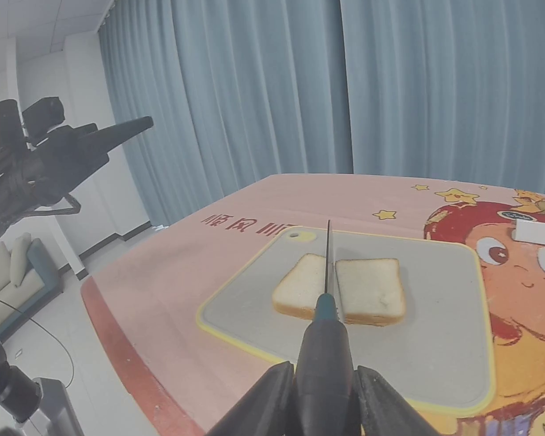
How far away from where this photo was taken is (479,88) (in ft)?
1.93

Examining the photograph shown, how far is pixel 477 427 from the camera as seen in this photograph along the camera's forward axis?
0.06 m

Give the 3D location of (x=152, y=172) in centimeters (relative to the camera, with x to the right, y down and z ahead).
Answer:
(-131.2, -51.5, 245.9)

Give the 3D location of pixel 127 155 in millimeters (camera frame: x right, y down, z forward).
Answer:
(-1861, -817, 2781)

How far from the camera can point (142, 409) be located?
134 mm

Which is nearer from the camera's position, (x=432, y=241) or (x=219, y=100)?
(x=432, y=241)

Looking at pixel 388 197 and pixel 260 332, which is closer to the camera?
pixel 260 332

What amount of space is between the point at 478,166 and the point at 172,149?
86.48 inches

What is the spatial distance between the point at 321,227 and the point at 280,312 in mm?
168

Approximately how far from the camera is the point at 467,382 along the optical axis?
8.5cm

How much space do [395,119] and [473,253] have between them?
2.751ft

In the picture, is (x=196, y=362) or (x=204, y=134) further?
(x=204, y=134)

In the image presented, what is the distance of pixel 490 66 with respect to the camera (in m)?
0.53

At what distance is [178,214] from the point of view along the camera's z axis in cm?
247.0

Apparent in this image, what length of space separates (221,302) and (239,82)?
1388mm

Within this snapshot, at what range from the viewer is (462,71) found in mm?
595

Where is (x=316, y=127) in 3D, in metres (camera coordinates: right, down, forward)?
(0.197, -0.444, 1.090)

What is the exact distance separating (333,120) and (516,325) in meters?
1.03

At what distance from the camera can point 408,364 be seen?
11.4 cm

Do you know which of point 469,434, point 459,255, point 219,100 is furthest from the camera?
point 219,100

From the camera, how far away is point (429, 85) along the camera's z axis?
73.2 cm

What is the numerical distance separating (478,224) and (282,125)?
1.14m

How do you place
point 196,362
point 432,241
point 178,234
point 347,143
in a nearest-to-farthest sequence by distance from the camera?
point 196,362 < point 432,241 < point 178,234 < point 347,143
